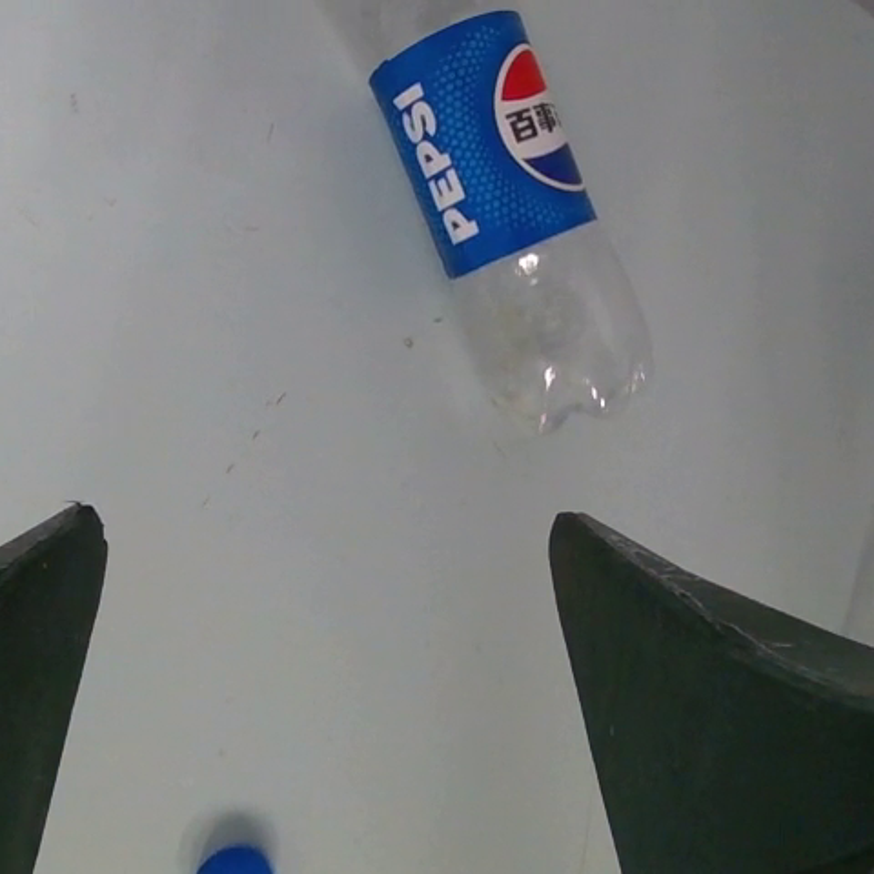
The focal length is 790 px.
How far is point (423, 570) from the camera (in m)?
0.312
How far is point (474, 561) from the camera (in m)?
0.320
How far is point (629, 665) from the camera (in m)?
0.109
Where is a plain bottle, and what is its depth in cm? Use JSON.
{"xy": [550, 314], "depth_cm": 28.2}
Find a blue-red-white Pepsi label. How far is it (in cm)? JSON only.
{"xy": [465, 99], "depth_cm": 25.7}
